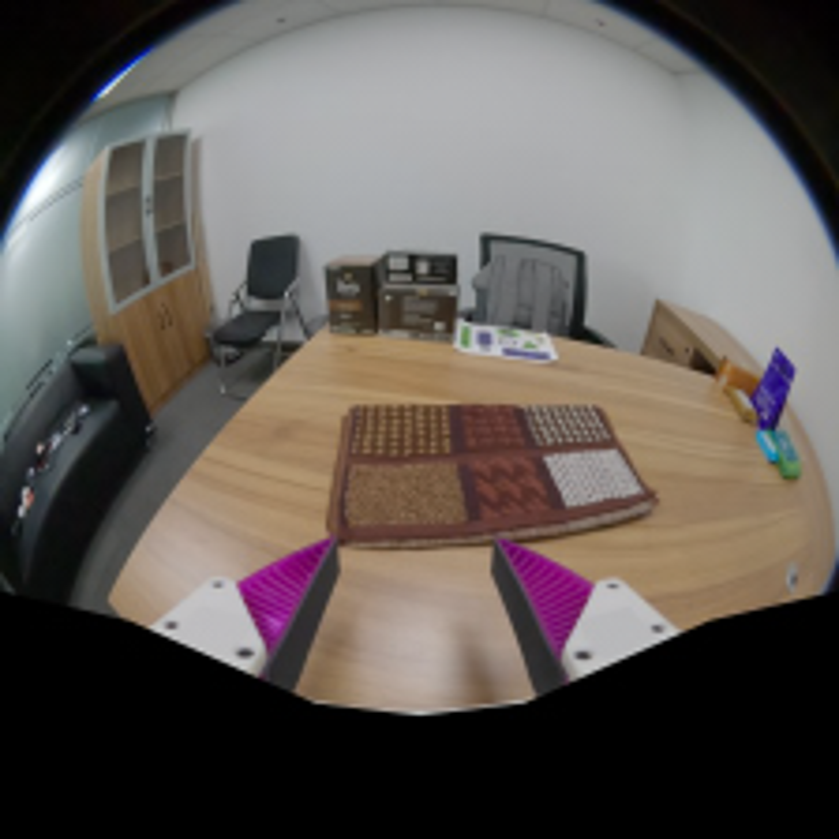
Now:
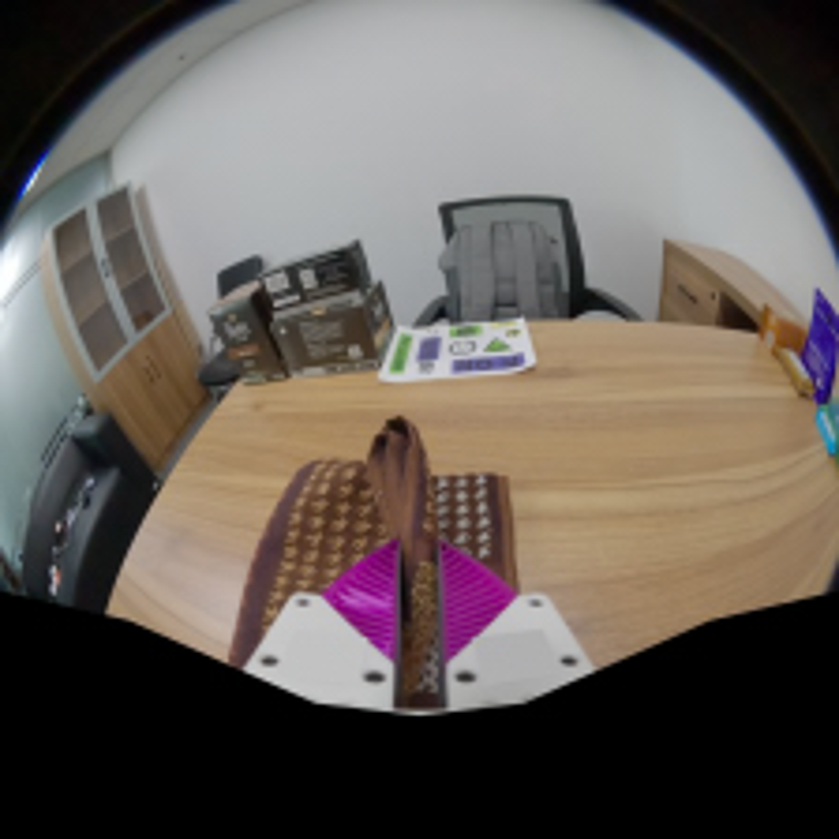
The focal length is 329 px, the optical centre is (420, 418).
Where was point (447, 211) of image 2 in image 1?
[487, 241]
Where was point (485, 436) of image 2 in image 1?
[530, 390]
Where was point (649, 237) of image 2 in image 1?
[644, 296]
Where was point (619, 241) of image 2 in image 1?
[617, 293]
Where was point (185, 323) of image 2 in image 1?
[204, 282]
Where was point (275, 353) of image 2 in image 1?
[373, 313]
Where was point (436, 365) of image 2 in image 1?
[491, 348]
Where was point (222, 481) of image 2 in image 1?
[333, 391]
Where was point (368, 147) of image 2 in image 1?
[424, 165]
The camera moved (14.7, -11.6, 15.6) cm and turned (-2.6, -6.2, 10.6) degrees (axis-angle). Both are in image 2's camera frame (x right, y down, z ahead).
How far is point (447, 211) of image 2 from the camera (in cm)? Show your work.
In image 1: (487, 241)
Lens distortion: too large to triangulate
Depth ~ 84.5 cm
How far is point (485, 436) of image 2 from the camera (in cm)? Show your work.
In image 1: (530, 390)
Lens distortion: small
With the camera's turn undone = (530, 390) rotated by (2.6, 6.2, -10.6) degrees = (563, 349)
Shift in y = 349 - 436 = -87 px
Pixels from centre = 349 - 418 = -69 px
Depth = (focal length * move down - pixels from centre * move ahead) / shift = (329 * (-11.6) - (-69) * 15.6) / (-87) = (-3816.4 - (-1076.4)) / (-87) = -2740 / (-87) = 31.5 cm
